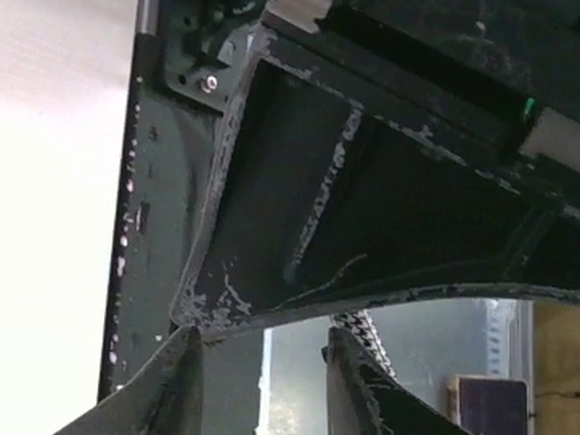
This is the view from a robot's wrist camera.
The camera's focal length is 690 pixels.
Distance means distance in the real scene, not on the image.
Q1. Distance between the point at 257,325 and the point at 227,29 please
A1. Roughly 34.1 cm.

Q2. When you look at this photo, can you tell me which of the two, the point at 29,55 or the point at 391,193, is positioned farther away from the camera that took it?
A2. The point at 29,55.

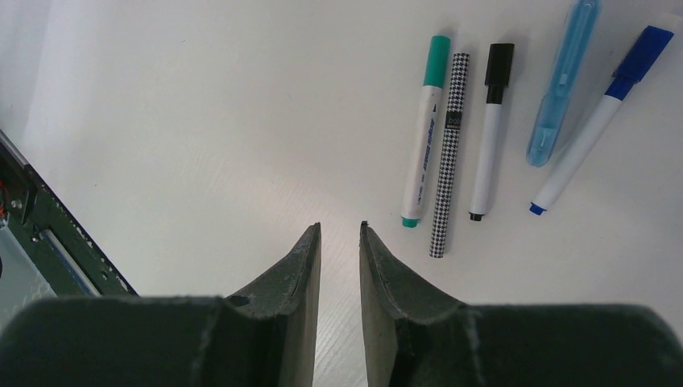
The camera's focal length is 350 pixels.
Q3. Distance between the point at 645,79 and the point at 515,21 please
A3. Roughly 7.2 cm.

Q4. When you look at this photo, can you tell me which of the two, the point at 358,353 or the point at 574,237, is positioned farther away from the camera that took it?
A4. The point at 358,353.

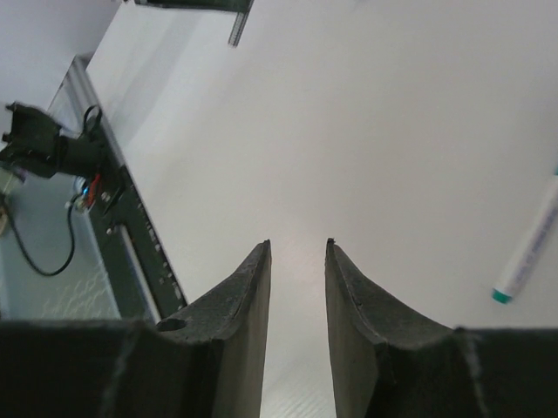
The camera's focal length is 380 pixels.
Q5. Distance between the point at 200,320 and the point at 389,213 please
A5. Roughly 26.0 cm.

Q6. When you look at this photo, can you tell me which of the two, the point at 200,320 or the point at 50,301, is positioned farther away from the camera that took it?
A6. The point at 50,301.

